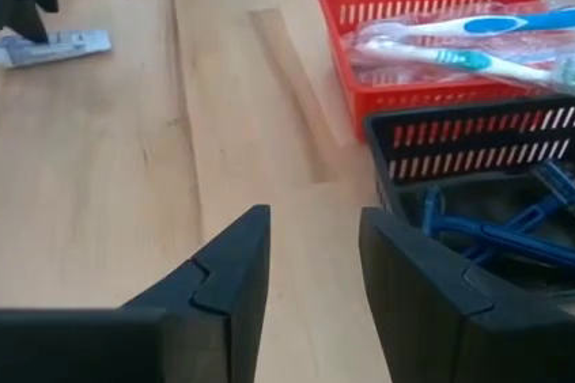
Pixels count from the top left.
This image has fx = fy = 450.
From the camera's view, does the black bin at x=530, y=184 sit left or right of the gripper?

right

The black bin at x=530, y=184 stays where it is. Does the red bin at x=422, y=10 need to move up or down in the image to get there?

down

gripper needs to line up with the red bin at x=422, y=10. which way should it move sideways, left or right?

right

